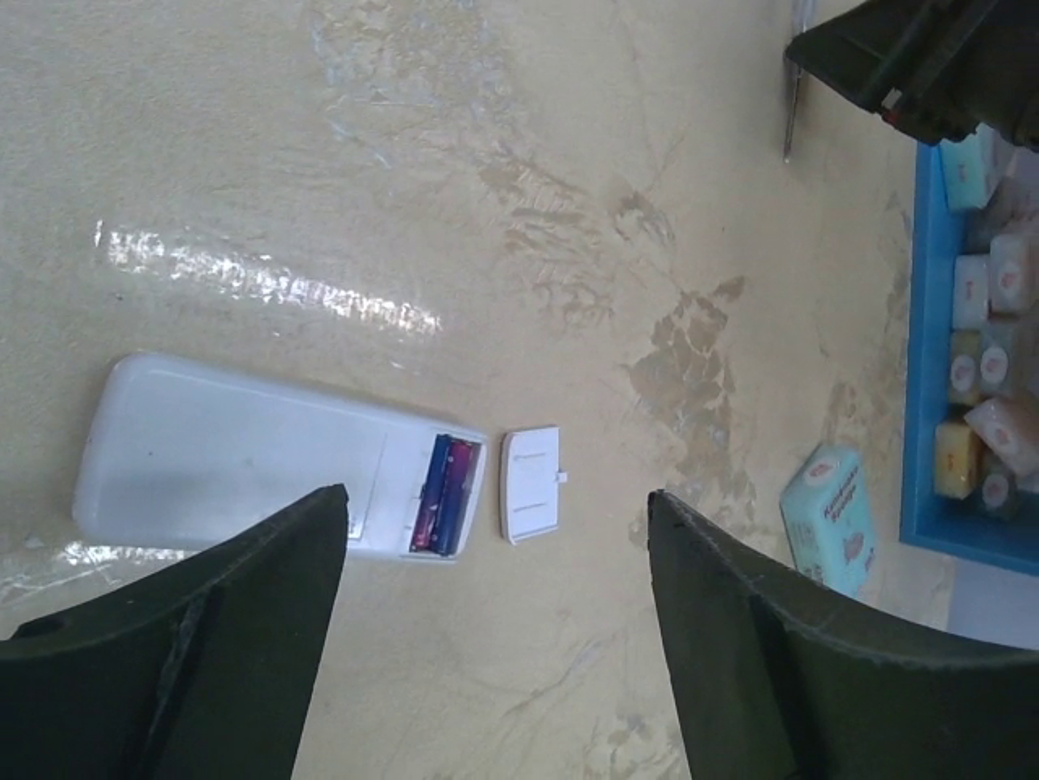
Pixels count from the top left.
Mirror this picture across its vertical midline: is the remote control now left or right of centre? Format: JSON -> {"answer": "right"}
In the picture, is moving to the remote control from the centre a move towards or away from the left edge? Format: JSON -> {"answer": "towards"}
